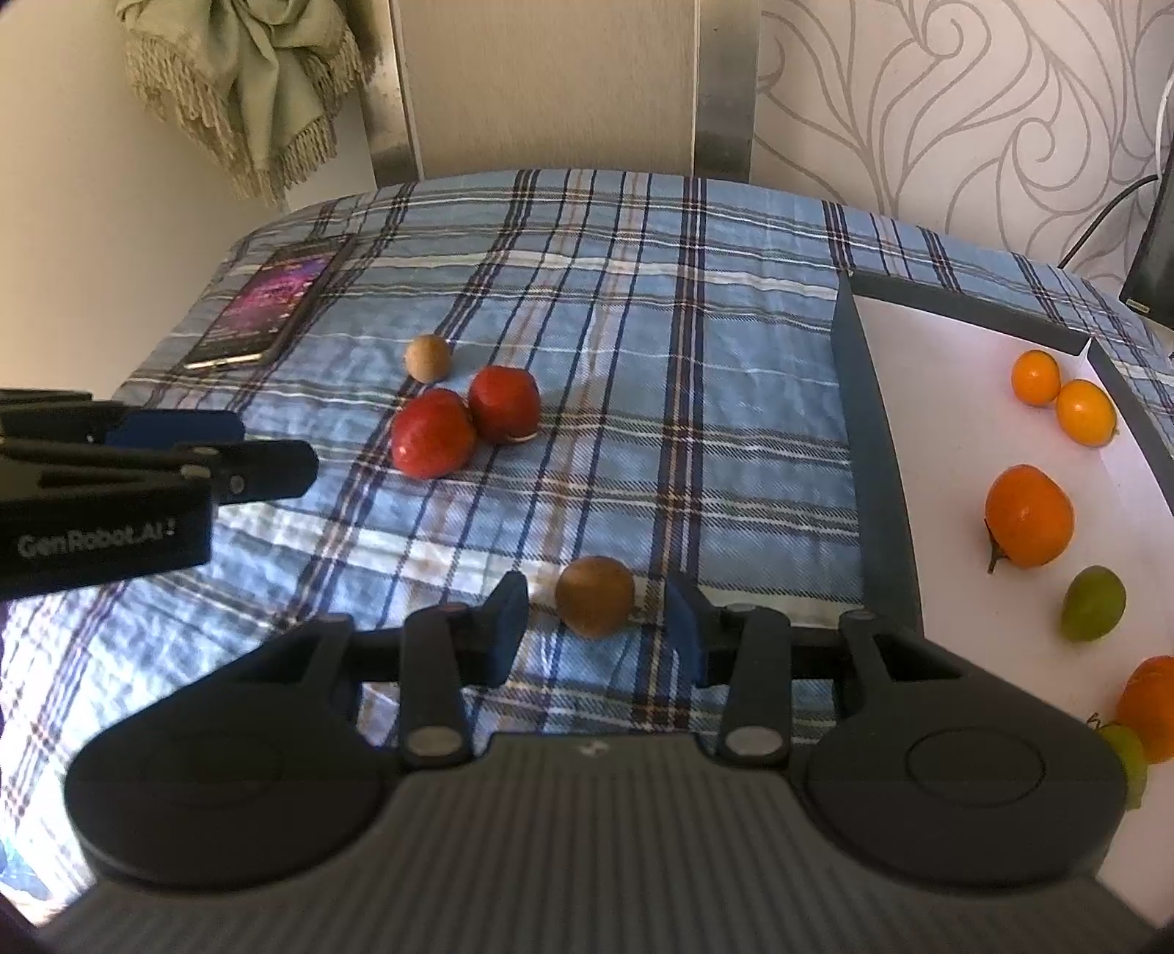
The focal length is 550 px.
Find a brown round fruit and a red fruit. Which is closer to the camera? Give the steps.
Brown round fruit: at (596, 588), depth ≈ 15.5 cm
Red fruit: at (434, 435), depth ≈ 19.4 cm
Depths: 15.5 < 19.4
Closer: brown round fruit
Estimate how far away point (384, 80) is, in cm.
42.1
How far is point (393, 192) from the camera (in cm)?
40.1
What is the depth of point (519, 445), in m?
0.22
